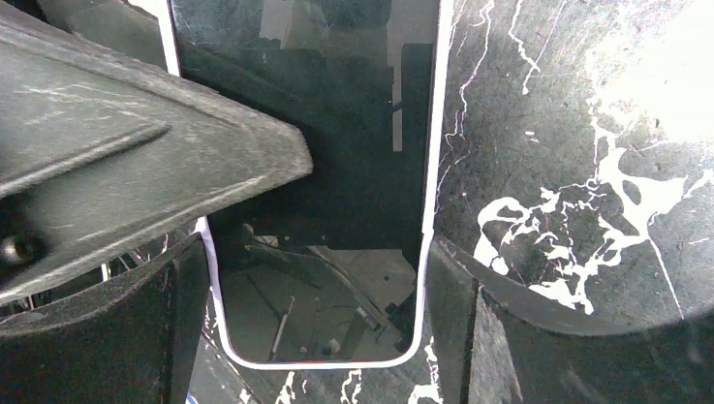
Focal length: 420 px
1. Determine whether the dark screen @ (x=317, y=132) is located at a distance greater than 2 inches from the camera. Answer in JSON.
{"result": true}
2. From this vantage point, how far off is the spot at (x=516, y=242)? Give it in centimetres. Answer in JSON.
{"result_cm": 18.3}
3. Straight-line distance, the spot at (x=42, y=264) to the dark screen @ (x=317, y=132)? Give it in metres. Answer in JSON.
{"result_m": 0.077}
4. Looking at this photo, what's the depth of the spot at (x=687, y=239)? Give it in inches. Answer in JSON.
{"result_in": 5.9}
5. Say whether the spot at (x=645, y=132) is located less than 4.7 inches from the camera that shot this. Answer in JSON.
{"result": false}
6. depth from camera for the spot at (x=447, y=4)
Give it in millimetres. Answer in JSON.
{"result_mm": 108}
